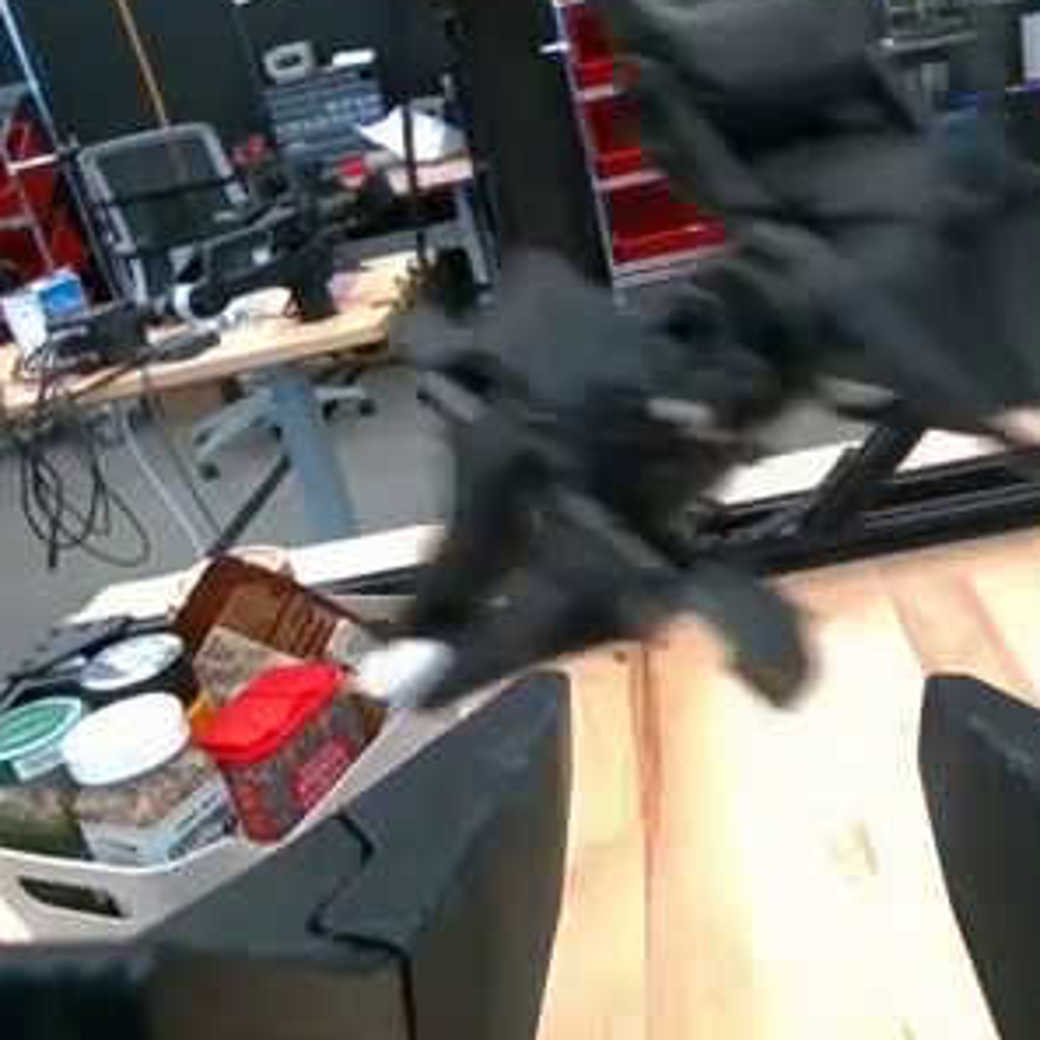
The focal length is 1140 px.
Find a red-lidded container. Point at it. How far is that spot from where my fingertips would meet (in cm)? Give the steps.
Where the fingertips would meet: at (755, 733), depth ≈ 11.0 cm
Red-lidded container: at (285, 737), depth ≈ 46.9 cm
Ahead = object depth - fingertip depth = 46.9 - 11.0 = 35.9 cm
Right of the fingertips ≈ -16.1 cm
Down from the fingertips ≈ 6.4 cm
Straight-line distance = √(ahead² + right² + down²) = √(35.9² + (-16.1)² + 6.4²) = 39.9 cm
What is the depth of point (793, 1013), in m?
0.389
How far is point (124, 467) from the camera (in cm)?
361.9
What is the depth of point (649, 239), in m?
4.603
